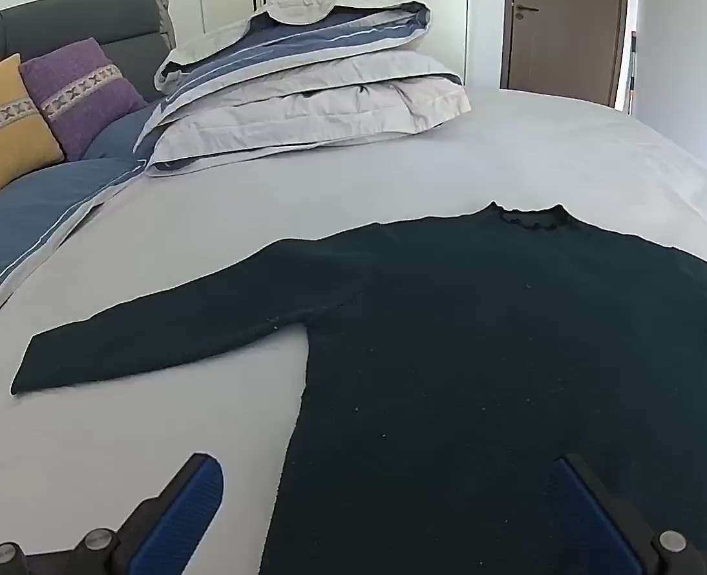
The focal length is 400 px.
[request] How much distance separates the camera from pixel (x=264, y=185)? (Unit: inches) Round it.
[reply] around 25 inches
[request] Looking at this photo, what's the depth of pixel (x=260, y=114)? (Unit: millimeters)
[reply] around 762 millimeters
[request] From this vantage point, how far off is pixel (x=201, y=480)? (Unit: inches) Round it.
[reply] around 4 inches
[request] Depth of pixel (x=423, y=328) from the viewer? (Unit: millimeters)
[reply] around 328 millimeters
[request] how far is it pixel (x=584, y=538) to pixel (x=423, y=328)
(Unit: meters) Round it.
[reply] around 0.26 meters
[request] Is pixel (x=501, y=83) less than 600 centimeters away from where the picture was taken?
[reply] yes
